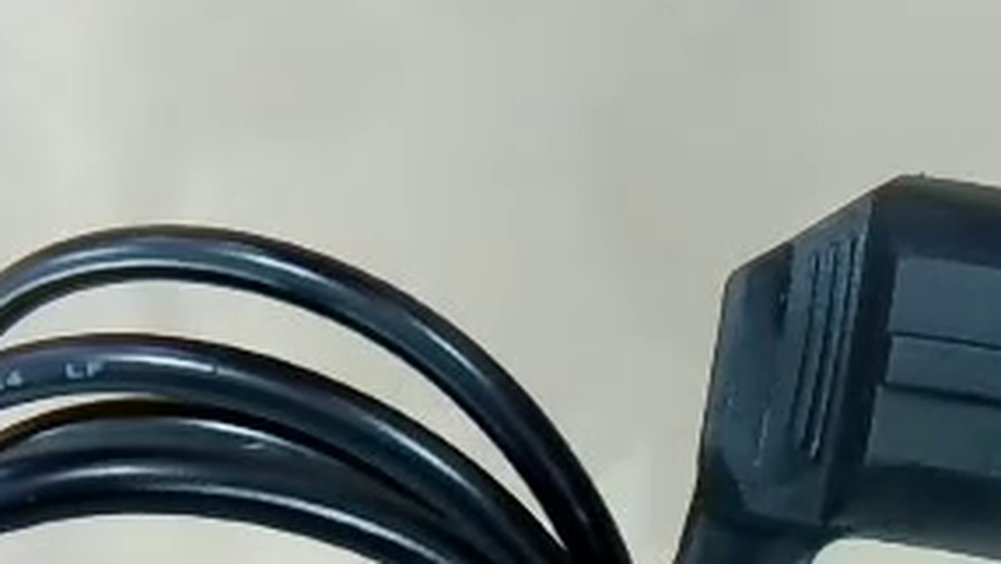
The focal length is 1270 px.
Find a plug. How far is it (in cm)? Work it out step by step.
Position in the image: (901, 376)
Edges: (746, 263), (923, 545)
Apparent size = sqrt((923 - 746)^2 + (545 - 263)^2) = 333 px
Actual size: about 3.0 cm
Distance from the camera = focal length * actual size / apparent size = 1270 * 3.0 / 333 = 11.4 cm
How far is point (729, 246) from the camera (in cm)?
25.5
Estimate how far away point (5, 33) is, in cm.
24.0
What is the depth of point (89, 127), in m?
0.246
